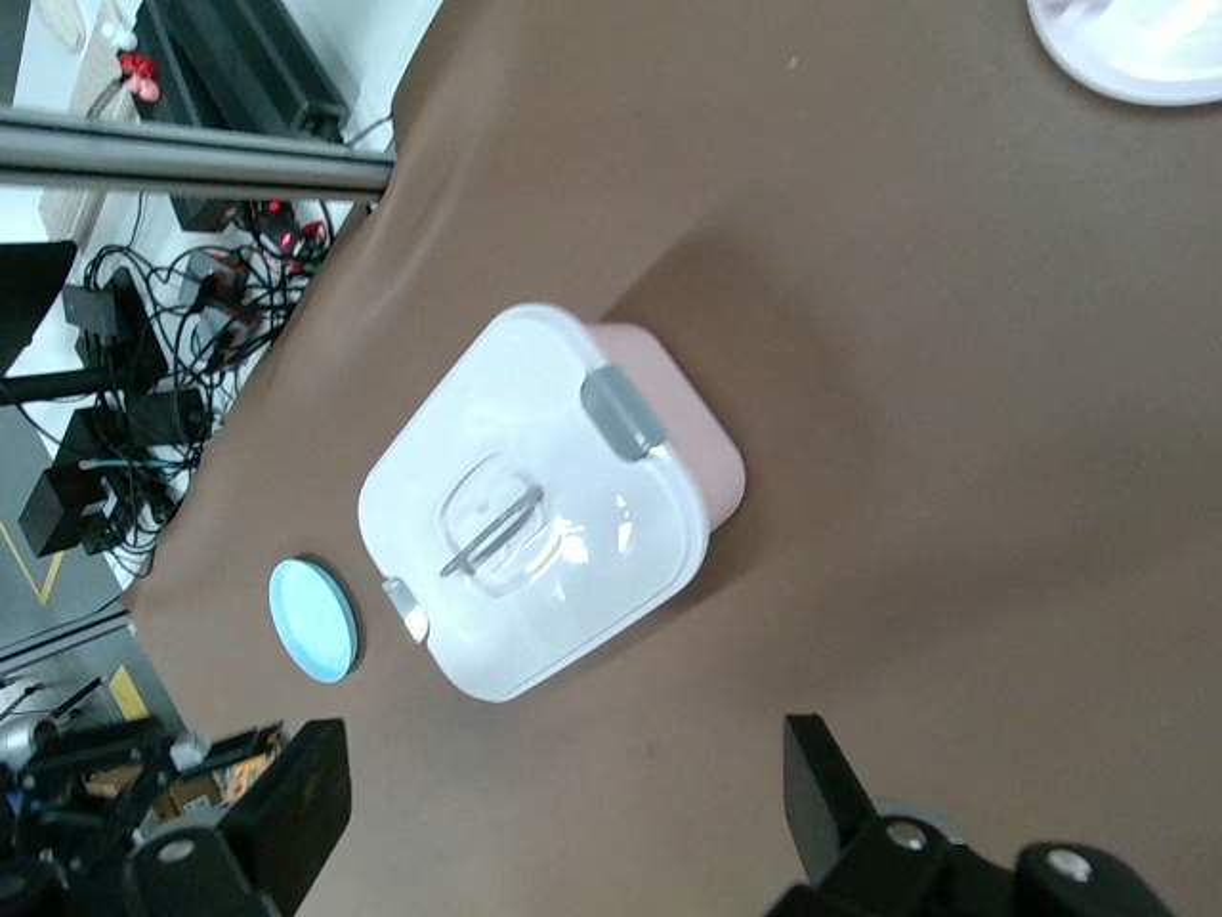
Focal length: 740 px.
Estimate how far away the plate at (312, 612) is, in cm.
101.9
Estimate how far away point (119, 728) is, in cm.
36.0
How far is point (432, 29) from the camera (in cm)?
69.0
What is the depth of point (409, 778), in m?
1.018
